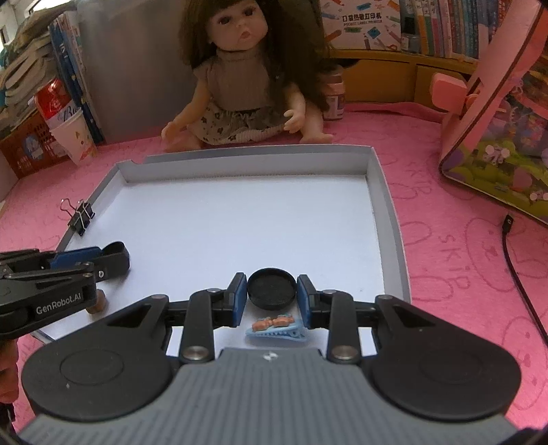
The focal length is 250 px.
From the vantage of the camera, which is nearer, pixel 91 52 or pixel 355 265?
pixel 355 265

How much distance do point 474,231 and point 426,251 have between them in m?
0.06

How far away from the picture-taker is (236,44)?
0.23 meters

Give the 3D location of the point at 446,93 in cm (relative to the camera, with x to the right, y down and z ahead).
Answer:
(18.2, -12.9, 19.5)

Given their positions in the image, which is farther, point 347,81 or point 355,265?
point 347,81

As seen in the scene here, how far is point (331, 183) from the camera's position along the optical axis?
239 millimetres

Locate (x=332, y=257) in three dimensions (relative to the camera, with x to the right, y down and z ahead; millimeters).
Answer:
(47, 30, 188)

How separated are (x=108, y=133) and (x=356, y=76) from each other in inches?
17.55

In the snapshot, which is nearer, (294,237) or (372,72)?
(294,237)

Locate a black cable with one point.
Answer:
(521, 289)

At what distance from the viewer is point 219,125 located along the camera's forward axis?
12.86 inches

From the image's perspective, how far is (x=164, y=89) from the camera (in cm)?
35.6

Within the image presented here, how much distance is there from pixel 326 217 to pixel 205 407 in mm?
189

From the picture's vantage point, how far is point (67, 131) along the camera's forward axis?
326 millimetres

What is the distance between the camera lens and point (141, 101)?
0.37m

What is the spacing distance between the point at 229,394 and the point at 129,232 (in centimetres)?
23.8

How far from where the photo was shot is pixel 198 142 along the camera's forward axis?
0.31m

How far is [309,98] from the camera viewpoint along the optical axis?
0.28 m
